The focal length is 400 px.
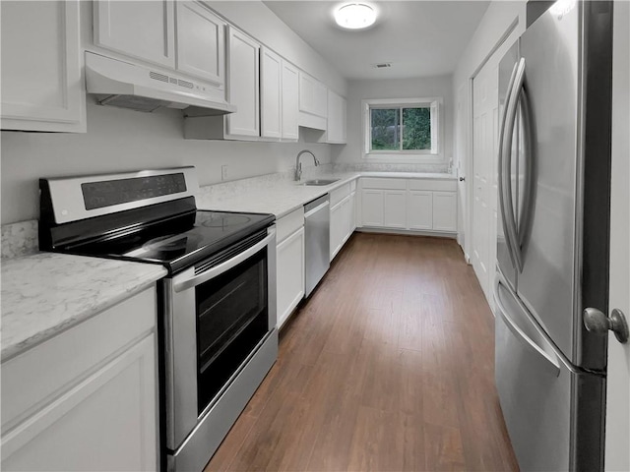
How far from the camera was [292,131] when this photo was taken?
3.64m

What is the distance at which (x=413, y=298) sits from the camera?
3.38 m

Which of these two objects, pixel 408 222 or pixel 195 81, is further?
pixel 408 222

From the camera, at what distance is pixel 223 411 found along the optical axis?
5.49 feet

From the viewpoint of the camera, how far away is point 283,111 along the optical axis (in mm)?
3383

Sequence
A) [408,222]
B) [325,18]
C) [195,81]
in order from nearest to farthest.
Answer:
[195,81] → [325,18] → [408,222]

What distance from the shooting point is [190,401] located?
55.2 inches

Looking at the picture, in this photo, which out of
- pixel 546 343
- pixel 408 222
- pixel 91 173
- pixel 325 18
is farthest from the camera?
pixel 408 222

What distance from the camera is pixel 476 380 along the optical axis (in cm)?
214

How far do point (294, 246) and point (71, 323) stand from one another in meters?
1.88

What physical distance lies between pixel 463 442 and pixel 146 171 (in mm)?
1926

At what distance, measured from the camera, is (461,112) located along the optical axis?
4910 millimetres

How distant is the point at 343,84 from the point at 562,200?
5.37 metres

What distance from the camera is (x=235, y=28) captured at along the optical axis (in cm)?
256

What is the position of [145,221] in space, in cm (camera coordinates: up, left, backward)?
(7, 81, -192)

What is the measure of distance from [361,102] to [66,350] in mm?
6112

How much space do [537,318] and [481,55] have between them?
9.50 feet

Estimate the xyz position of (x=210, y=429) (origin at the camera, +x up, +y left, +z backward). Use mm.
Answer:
(-753, 408, -1560)

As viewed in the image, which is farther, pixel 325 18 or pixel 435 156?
pixel 435 156

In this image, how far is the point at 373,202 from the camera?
5.86 metres

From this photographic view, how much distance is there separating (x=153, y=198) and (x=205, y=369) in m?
0.95

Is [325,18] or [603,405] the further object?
[325,18]

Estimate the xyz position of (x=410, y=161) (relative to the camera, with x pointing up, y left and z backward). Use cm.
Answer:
(117, -151, -632)
